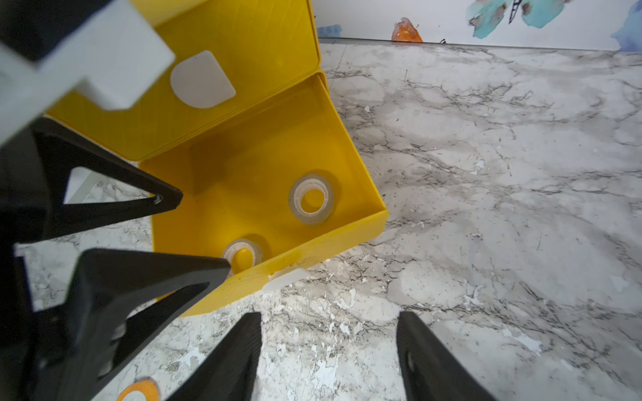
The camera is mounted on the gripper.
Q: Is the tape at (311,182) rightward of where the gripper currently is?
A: no
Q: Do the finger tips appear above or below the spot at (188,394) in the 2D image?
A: In the 2D image, the finger tips are above the spot at (188,394).
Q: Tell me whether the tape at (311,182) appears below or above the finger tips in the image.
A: The tape at (311,182) appears above the finger tips in the image.
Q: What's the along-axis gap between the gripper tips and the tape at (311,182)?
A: The approach-axis offset between the TCP and the tape at (311,182) is 14.7 cm.
